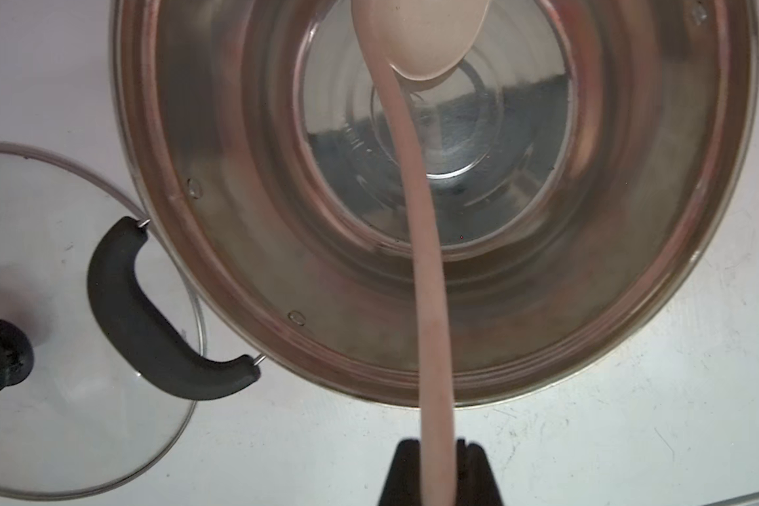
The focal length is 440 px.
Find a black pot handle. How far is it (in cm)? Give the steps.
Location: (133, 322)
Endpoints: (96, 248), (220, 397)
Apparent size = √((220 − 96)² + (397 − 248)²) = 194 px
Physical size ≈ 7.8 cm
Distance from the camera = focal length × physical size / apparent size = 440 × 7.8 / 194 = 17.7 cm
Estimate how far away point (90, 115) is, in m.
0.29
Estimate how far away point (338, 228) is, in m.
0.29
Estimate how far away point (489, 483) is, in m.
0.08
